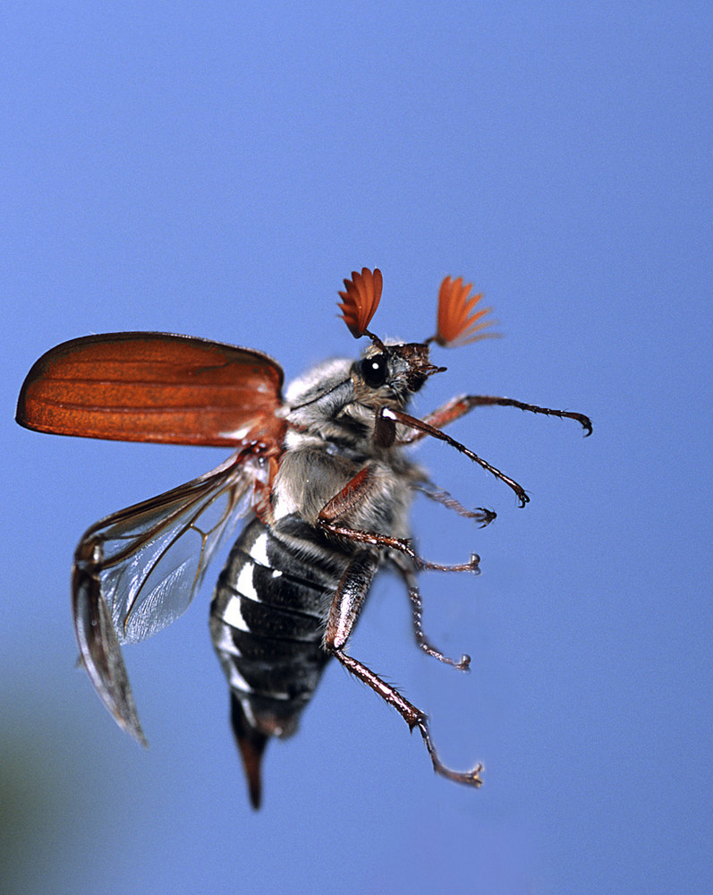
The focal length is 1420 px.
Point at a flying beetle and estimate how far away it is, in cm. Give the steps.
Pixel: (285, 491)
Opposite edges: (102, 697), (446, 277)
Apparent size = √((446 − 102)² + (697 − 277)²) = 543 px
Real size ≈ 3.8 cm
Depth = focal length × real size ÷ apparent size = 1420 × 3.8 ÷ 543 = 9.9 cm
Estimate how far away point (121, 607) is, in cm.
9.8
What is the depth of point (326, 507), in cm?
9.7
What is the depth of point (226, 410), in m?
0.099
